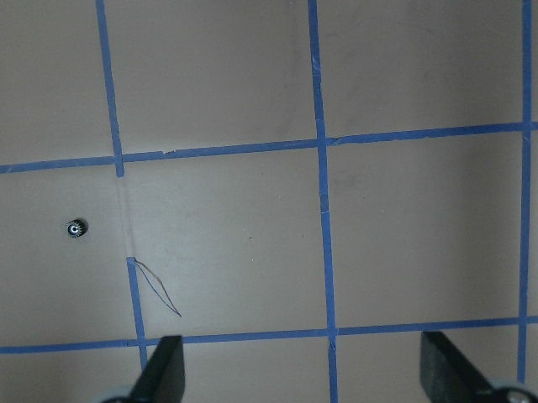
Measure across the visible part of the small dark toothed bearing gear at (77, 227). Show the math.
Physical size ≈ 2.5 cm
Opposite edges: (68, 232), (87, 223)
Apparent size = √((87 − 68)² + (232 − 223)²) = 21 px
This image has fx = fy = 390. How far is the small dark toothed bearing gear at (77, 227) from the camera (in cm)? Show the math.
Distance from the camera = focal length × physical size ÷ apparent size = 390 × 2.5 ÷ 21 = 46.4 cm
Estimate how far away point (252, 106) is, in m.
0.462
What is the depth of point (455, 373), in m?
0.117
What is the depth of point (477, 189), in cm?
46.7
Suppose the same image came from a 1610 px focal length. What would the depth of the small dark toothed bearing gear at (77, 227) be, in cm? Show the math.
Distance from the camera = focal length × physical size ÷ apparent size = 1610 × 2.5 ÷ 21 = 191.7 cm
